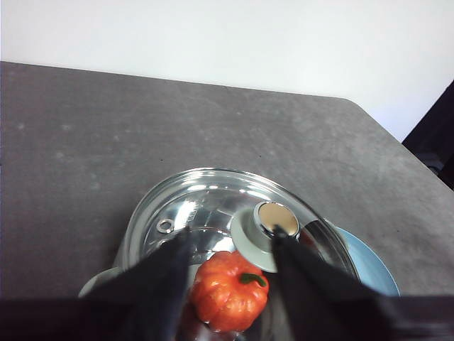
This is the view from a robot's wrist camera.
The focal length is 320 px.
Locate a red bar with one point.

I don't see the red bar anywhere in the frame.

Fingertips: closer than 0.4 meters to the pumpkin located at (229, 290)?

Yes

